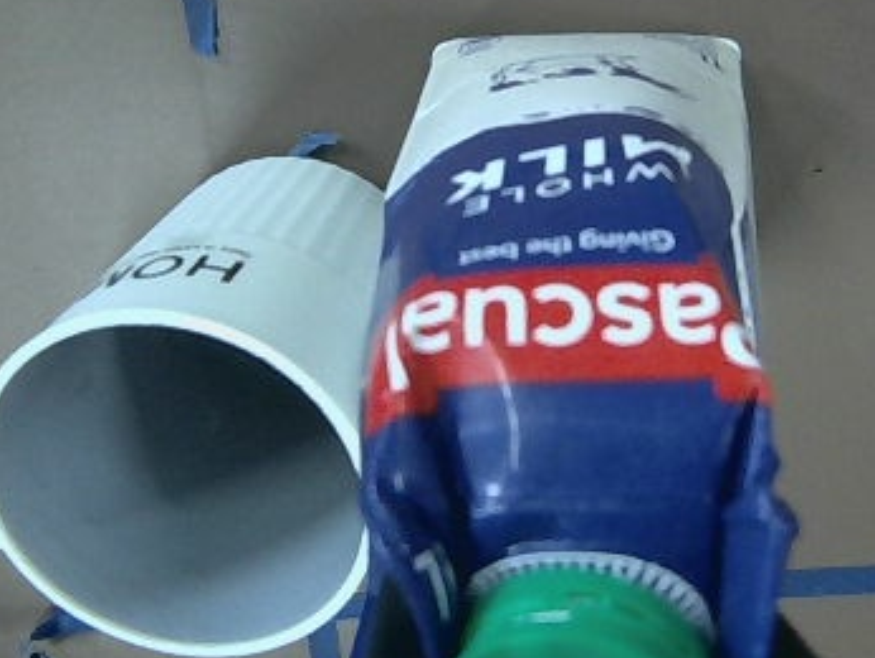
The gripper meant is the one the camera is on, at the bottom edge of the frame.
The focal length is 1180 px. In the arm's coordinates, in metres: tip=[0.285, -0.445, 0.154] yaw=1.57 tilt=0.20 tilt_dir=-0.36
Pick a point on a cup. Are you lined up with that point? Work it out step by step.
Cup: pixel (160, 459)
Where the gripper would land: (569, 628)
Gap right in the picture ~ -0.099 m
Gap up in the picture ~ -0.038 m, ignoring height (the point only appears above the landing spot because of the viewpoint)
Picture right, in the arm's axes = (cos(yaw), sin(yaw)) = (cos(1.57), sin(1.57)) = (0.001, 1.000)
Picture up, in the arm's axes = (-sin(yaw), cos(yaw)) = (-1.000, 0.001)
Move = gap right * picture right + gap up * picture up = -0.099 * (0.001, 1.000) + (-0.038) * (-1.000, 0.001) = (0.038, -0.099) m
New position = tip + move = (0.285, -0.445) + (0.038, -0.099) = (0.323, -0.544) m
Distance to move = sqrt(0.038**2 + (-0.099)**2) = 0.106 m
Lined up (within 0.02 m)? 0.106 >= 0.02, so no
